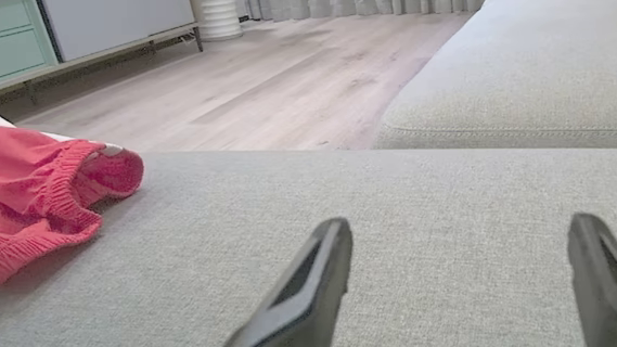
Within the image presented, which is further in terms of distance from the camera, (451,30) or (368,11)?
(368,11)

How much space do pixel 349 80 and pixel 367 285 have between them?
6.650ft

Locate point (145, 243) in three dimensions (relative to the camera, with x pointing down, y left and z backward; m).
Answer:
(0.047, 0.105, -0.395)

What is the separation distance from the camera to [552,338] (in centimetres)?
22.8

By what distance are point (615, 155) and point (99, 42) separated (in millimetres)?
2581

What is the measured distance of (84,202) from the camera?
0.451m

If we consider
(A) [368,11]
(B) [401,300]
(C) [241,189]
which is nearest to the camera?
(B) [401,300]

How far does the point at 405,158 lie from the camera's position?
0.465 meters

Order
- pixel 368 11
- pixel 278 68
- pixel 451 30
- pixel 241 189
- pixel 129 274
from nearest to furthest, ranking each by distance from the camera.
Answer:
pixel 129 274, pixel 241 189, pixel 278 68, pixel 451 30, pixel 368 11

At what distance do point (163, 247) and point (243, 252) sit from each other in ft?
0.197

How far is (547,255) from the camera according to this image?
0.927 ft

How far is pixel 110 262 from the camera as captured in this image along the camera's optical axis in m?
0.380

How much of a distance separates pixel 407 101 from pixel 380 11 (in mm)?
3303

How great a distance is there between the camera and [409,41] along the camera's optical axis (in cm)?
283.0

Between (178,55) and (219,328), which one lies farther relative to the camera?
(178,55)

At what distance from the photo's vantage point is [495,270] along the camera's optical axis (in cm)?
28.0

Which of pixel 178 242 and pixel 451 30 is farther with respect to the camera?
pixel 451 30

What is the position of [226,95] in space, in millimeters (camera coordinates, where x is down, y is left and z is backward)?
(-308, 311, -2298)

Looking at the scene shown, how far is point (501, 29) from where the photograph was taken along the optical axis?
3.272 feet

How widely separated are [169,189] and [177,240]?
0.100 m

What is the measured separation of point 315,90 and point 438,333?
2.001m

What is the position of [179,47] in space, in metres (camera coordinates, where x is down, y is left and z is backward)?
(-0.748, 0.733, -3.497)

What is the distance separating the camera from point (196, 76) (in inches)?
106.64
